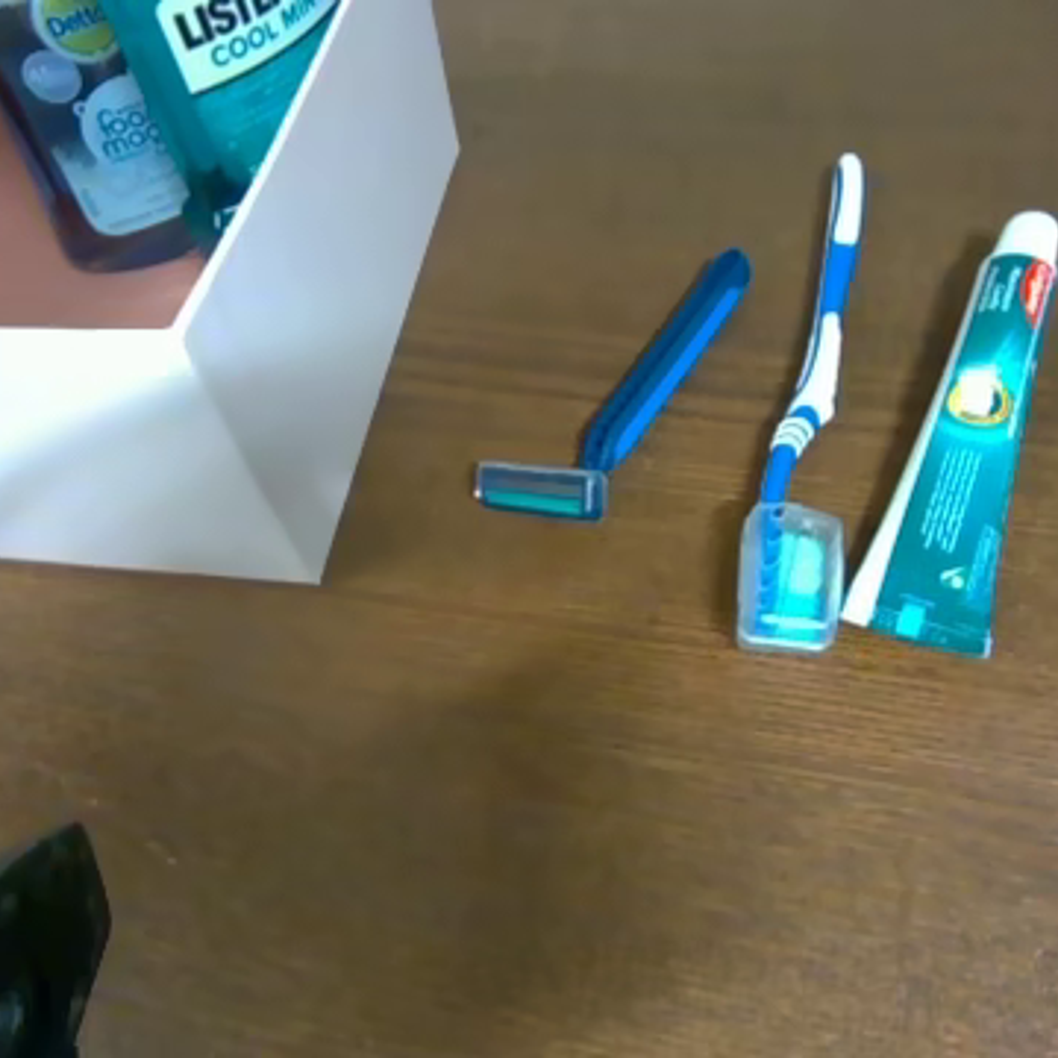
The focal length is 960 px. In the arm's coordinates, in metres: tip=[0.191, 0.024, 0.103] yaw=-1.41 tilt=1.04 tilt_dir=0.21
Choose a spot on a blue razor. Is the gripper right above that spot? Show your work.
Blue razor: at (530, 489)
Spot straight below the gripper: (600, 1030)
Offset right in the picture ≈ -0.017 m
Offset up in the picture ≈ 0.131 m
Picture right, in the arm's axes = (cos(yaw), sin(yaw)) = (cos(-1.41), sin(-1.41)) = (0.160, -0.987)
Picture up, in the arm's axes = (-sin(yaw), cos(yaw)) = (0.987, 0.160)
Move = offset right * picture right + offset up * picture up = -0.017 * (0.160, -0.987) + 0.131 * (0.987, 0.160) = (0.127, 0.038) m
Target = tip + move = (0.191, 0.024) + (0.127, 0.038) = (0.318, 0.062) m
Distance to move = sqrt(0.127^2 + 0.038^2) = 0.133 m
Lined up (within 0.02 m)? 0.133 >= 0.02, so no
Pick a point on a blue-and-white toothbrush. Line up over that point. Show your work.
Blue-and-white toothbrush: at (786, 568)
Spot straight below the gripper: (600, 1030)
Offset right in the picture ≈ 0.047 m
Offset up in the picture ≈ 0.100 m
Picture right, in the arm's axes = (cos(yaw), sin(yaw)) = (cos(-1.41), sin(-1.41)) = (0.160, -0.987)
Picture up, in the arm's axes = (-sin(yaw), cos(yaw)) = (0.987, 0.160)
Move = offset right * picture right + offset up * picture up = 0.047 * (0.160, -0.987) + 0.100 * (0.987, 0.160) = (0.106, -0.030) m
Target = tip + move = (0.191, 0.024) + (0.106, -0.030) = (0.297, -0.006) m
Distance to move = sqrt(0.106^2 + (-0.030)^2) = 0.110 m
Lined up already (within 0.02 m)? 0.110 >= 0.02, so no
